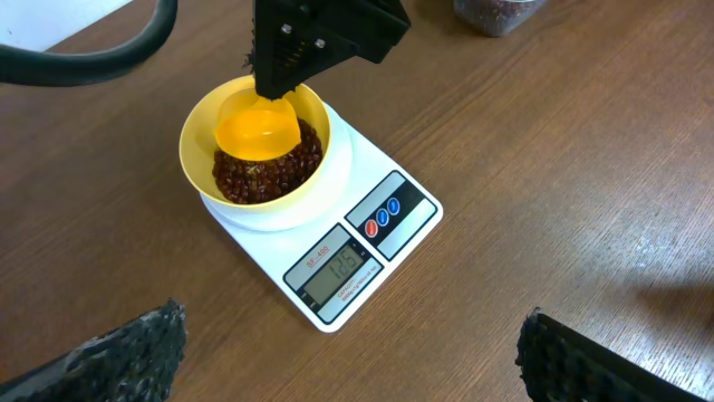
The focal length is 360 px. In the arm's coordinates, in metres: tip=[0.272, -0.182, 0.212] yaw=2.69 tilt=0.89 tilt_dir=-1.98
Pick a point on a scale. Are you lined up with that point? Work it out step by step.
Scale: pixel (363, 218)
Spot straight below the gripper: (368, 355)
Offset right in the image ≈ -0.003 m
Offset up in the image ≈ 0.112 m
Image right, in the arm's axes = (cos(yaw), sin(yaw)) = (cos(2.69), sin(2.69)) = (-0.900, 0.436)
Image up, in the arm's axes = (-sin(yaw), cos(yaw)) = (-0.436, -0.900)
Move = offset right × image right + offset up × image up = -0.003 × (-0.900, 0.436) + 0.112 × (-0.436, -0.900) = (-0.046, -0.102) m
Target = tip + move = (0.272, -0.182) + (-0.046, -0.102) = (0.226, -0.284) m
Distance to move = √((-0.046)² + (-0.102)²) = 0.112 m
Lined up (within 0.02 m)? 0.112 ≥ 0.02, so no
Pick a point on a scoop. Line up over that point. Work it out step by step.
Scoop: pixel (257, 133)
Spot straight below the gripper: (368, 355)
Offset right in the image ≈ -0.086 m
Offset up in the image ≈ 0.158 m
Image right, in the arm's axes = (cos(yaw), sin(yaw)) = (cos(2.69), sin(2.69)) = (-0.900, 0.436)
Image up, in the arm's axes = (-sin(yaw), cos(yaw)) = (-0.436, -0.900)
Move = offset right × image right + offset up × image up = -0.086 × (-0.900, 0.436) + 0.158 × (-0.436, -0.900) = (0.009, -0.180) m
Target = tip + move = (0.272, -0.182) + (0.009, -0.180) = (0.281, -0.362) m
Distance to move = √(0.009² + (-0.180)²) = 0.180 m
Lined up to begin with (within 0.02 m)? 0.180 ≥ 0.02, so no
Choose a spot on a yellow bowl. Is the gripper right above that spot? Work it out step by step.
Yellow bowl: pixel (196, 143)
Spot straight below the gripper: (368, 355)
Offset right in the image ≈ -0.138 m
Offset up in the image ≈ 0.156 m
Image right, in the arm's axes = (cos(yaw), sin(yaw)) = (cos(2.69), sin(2.69)) = (-0.900, 0.436)
Image up, in the arm's axes = (-sin(yaw), cos(yaw)) = (-0.436, -0.900)
Move = offset right × image right + offset up × image up = -0.138 × (-0.900, 0.436) + 0.156 × (-0.436, -0.900) = (0.056, -0.201) m
Target = tip + move = (0.272, -0.182) + (0.056, -0.201) = (0.328, -0.383) m
Distance to move = √(0.056² + (-0.201)²) = 0.209 m
Lined up (within 0.02 m)? 0.209 ≥ 0.02, so no
